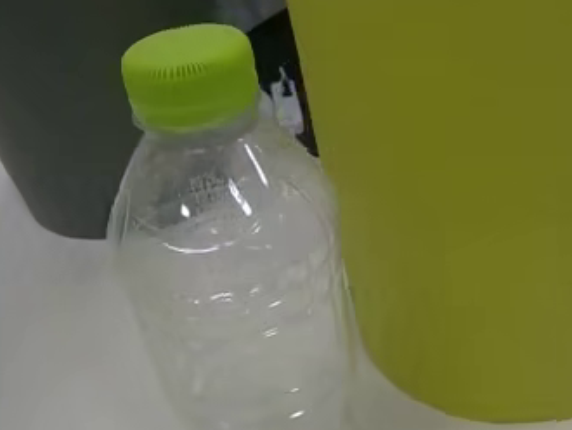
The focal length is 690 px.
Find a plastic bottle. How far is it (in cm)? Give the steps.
Pixel: (248, 321)
Edges: (141, 328), (343, 278)
Apparent size = √((343 − 141)² + (328 − 278)²) = 208 px
Physical size ≈ 5.8 cm
Distance = focal length × physical size ÷ apparent size = 690 × 5.8 ÷ 208 = 19.2 cm
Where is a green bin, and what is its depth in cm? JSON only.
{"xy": [513, 129], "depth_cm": 20.4}
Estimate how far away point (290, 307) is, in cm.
18.0
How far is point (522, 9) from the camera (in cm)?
17.7
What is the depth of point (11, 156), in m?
0.435
